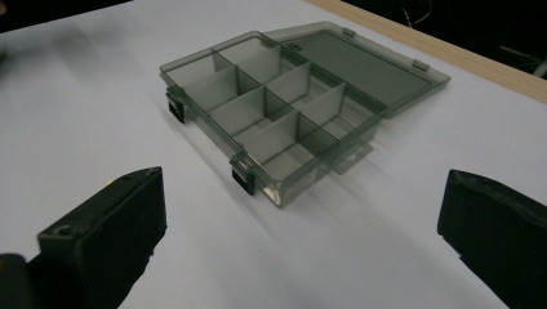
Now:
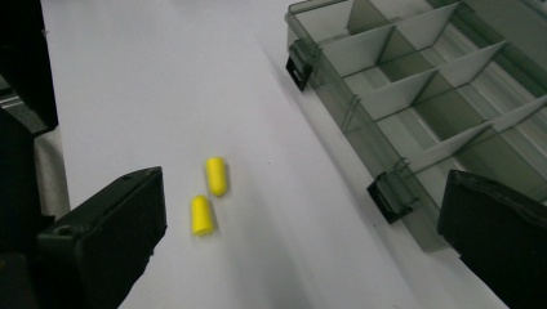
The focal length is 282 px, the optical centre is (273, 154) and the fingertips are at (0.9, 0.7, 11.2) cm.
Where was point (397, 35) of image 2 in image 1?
[240, 71]
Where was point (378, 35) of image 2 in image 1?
[227, 74]
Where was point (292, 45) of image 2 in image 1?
[167, 93]
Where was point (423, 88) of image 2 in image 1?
[265, 102]
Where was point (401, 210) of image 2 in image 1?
[248, 179]
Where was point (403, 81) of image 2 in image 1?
[241, 98]
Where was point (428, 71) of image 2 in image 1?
[259, 88]
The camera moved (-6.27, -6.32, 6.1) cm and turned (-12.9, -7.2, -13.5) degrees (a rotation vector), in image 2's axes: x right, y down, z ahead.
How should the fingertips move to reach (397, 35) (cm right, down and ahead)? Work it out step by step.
In image 1: (240, 71)
Lens distortion: small
With the camera's turn undone = (240, 71) rotated by (12.9, 7.2, 13.5) degrees = (304, -5)
Parallax in x = 304 − 397 = -93 px
Pixels from centre = 304 − 273 = 31 px
Depth = (focal length × move right − pixels from centre × move ahead) ÷ parallax = (282 × (-6.27) − 31 × 6.1) ÷ (-93) = (-1768.14 − 189.1) ÷ (-93) = -1957.24 ÷ (-93) = 21.0 cm
Right of the camera ≈ 9.5 cm
Down from the camera ≈ -9.0 cm
Offset = (right, down, depth) − fingertips = (9.5, -9.0, 21.0) − (0.9, 0.7, 11.2) = (8.6, -9.7, 9.8) cm
Between the fingers? no
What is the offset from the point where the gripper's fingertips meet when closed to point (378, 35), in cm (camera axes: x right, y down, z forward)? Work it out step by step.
In image 1: (227, 74)
Lens distortion: small
With the camera's turn undone = (227, 74) rotated by (12.9, 7.2, 13.5) degrees = (289, -4)
Parallax in x = 289 − 378 = -89 px
Pixels from centre = 289 − 273 = 16 px
Depth = (focal length × move right − pixels from centre × move ahead) ÷ parallax = (282 × (-6.27) − 16 × 6.1) ÷ (-89) = (-1768.14 − 97.6) ÷ (-89) = -1865.74 ÷ (-89) = 21.0 cm
Right of the camera ≈ 7.9 cm
Down from the camera ≈ -9.0 cm
Offset = (right, down, depth) − fingertips = (7.9, -9.0, 21.0) − (0.9, 0.7, 11.2) = (7.0, -9.7, 9.8) cm
Between the fingers? no
